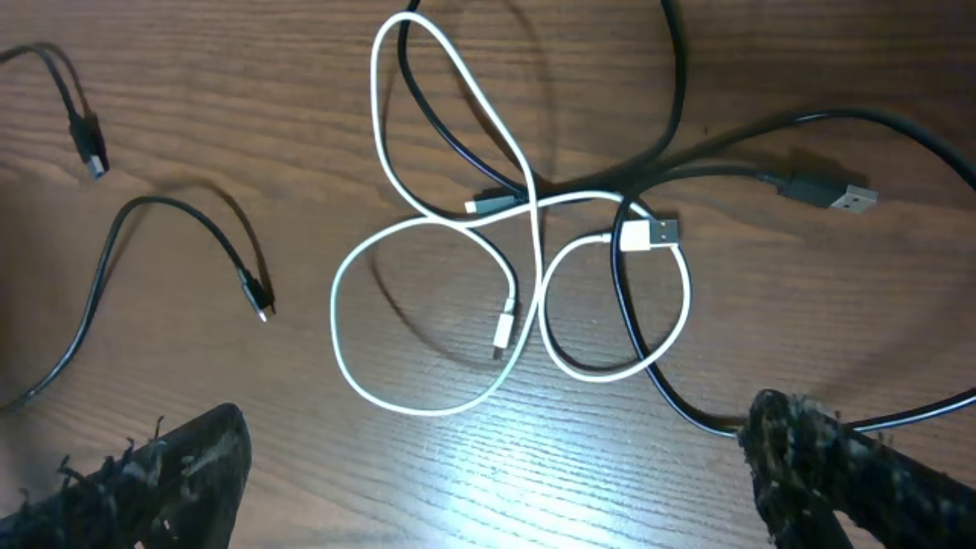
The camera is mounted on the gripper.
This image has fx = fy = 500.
What advance is still needed to bring the fingertips level with the small plug located at (260, 298)?
a) 44 mm
b) 92 mm
c) 193 mm
=> c
Looking at the image, how far left or right of the fingertips is the small plug located at (260, 298)?
a) 137 mm left
b) 137 mm right
=> a
